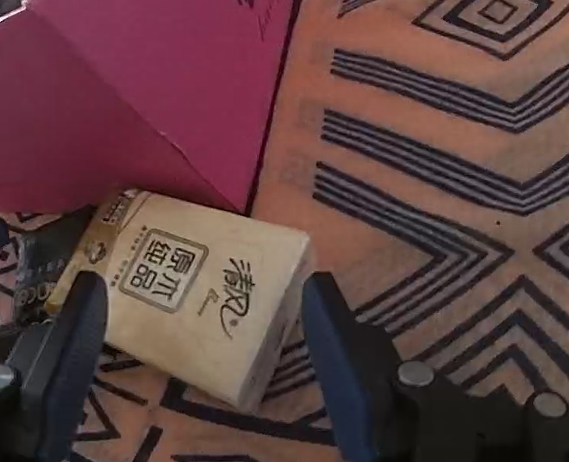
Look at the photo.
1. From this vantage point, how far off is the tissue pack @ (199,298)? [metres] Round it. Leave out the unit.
0.13
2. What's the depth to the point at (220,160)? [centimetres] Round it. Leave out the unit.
16
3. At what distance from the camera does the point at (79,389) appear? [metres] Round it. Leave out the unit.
0.09
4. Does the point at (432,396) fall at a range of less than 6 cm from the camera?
No.
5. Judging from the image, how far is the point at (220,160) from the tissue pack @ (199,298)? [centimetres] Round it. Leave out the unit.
5
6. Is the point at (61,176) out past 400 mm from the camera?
No.
